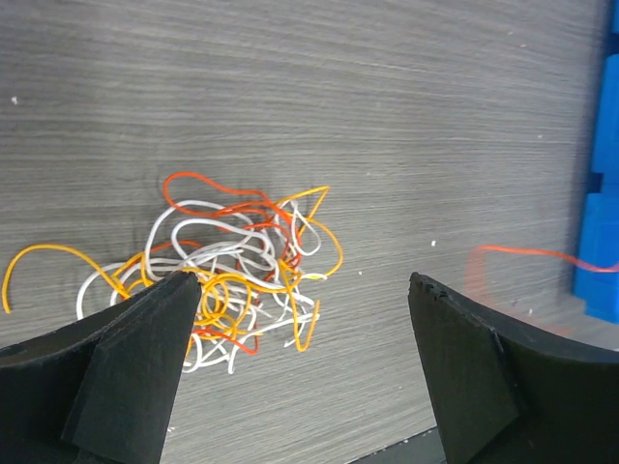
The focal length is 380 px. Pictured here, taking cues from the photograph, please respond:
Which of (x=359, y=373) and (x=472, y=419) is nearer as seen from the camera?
(x=472, y=419)

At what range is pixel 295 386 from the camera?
11.41 inches

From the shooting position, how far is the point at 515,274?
0.401 metres

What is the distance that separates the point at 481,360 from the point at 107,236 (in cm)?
20.0

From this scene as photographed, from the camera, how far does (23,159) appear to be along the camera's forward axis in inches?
7.46

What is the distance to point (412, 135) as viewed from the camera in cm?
30.6

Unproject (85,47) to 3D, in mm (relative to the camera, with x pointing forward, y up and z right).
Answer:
(194, 96, -116)

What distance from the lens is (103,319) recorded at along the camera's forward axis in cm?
9.5

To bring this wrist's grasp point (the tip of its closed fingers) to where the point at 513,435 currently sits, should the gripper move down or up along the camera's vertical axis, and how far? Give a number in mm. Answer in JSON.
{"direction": "down", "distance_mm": 22}

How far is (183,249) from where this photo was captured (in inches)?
9.24

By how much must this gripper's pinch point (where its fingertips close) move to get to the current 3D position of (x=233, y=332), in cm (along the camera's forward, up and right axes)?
(9.3, -4.4, -4.6)

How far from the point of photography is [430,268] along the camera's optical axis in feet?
1.113

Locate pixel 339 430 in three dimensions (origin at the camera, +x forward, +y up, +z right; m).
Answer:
(0.318, -0.166, 0.025)

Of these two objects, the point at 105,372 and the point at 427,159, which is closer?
the point at 105,372

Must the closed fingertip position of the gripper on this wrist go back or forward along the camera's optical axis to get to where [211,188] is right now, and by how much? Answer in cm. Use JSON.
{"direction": "forward", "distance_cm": 8.7}

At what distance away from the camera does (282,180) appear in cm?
25.8

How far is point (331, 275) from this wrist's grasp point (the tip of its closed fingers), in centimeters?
14.2

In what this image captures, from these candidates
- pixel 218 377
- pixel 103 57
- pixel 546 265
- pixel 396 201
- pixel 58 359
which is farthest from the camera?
pixel 546 265

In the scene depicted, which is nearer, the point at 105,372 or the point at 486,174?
the point at 105,372

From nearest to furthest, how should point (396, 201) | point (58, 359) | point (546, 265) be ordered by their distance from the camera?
1. point (58, 359)
2. point (396, 201)
3. point (546, 265)

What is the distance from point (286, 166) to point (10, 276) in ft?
0.550

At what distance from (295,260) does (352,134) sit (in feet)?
0.333

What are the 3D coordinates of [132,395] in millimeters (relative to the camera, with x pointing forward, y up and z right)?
(94, -41, -45)

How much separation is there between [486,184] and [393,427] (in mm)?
244

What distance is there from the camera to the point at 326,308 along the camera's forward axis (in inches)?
11.49

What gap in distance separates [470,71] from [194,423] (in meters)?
0.353
